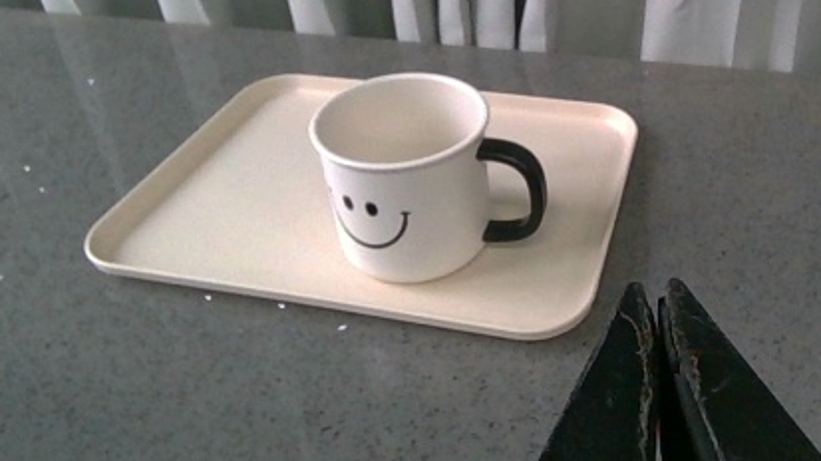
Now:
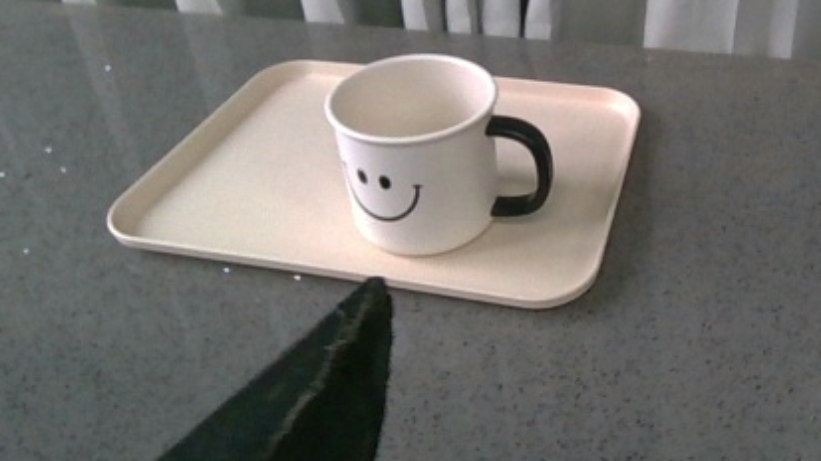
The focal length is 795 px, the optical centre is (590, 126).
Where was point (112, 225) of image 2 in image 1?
[89, 251]
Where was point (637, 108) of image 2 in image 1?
[634, 125]
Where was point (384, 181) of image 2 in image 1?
[371, 208]
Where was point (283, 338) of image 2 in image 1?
[265, 372]
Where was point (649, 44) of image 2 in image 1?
[646, 57]
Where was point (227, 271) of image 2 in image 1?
[208, 299]
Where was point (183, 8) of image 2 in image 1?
[170, 19]
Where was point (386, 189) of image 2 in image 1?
[373, 216]
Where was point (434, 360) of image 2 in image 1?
[422, 396]
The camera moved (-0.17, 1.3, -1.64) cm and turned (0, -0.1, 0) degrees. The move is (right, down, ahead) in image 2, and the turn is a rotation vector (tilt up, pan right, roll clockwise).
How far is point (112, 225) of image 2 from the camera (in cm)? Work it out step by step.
Match in image 1: (89, 251)
Lens distortion: small
With the camera's turn undone = (89, 251) rotated by (0, 0.1, 0) degrees = (91, 251)
Parallax in y = 251 - 225 = 26 px
Pixels from centre = 251 - 126 = 125 px
Depth = (focal length * move down - pixels from centre * move ahead) / parallax = (795 * 1.3 - 125 * (-1.64)) / 26 = (1033.5 - (-205)) / 26 = 1238.5 / 26 = 47.6 cm
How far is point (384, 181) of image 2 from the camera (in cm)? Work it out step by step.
Match in image 1: (371, 208)
Lens distortion: small
With the camera's turn undone = (371, 208) rotated by (0, 0.1, 0) degrees = (372, 208)
Parallax in y = 208 - 181 = 27 px
Pixels from centre = 208 - 126 = 82 px
Depth = (focal length * move down - pixels from centre * move ahead) / parallax = (795 * 1.3 - 82 * (-1.64)) / 27 = (1033.5 - (-134.48)) / 27 = 1167.98 / 27 = 43.3 cm
